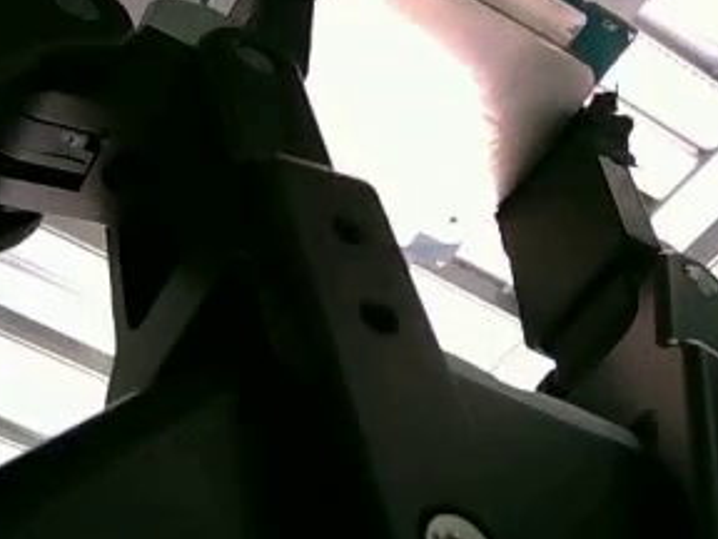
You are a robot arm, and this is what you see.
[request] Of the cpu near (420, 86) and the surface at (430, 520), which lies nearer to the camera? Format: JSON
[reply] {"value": "surface at (430, 520)"}
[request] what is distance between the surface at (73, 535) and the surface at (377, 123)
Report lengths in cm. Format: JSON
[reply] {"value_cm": 9.1}
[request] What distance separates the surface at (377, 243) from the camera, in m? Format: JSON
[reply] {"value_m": 0.087}
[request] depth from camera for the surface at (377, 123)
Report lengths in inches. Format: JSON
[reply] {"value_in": 5.7}
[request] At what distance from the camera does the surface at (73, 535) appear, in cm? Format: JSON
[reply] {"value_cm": 6.3}
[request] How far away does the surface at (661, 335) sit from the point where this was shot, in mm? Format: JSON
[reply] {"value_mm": 108}
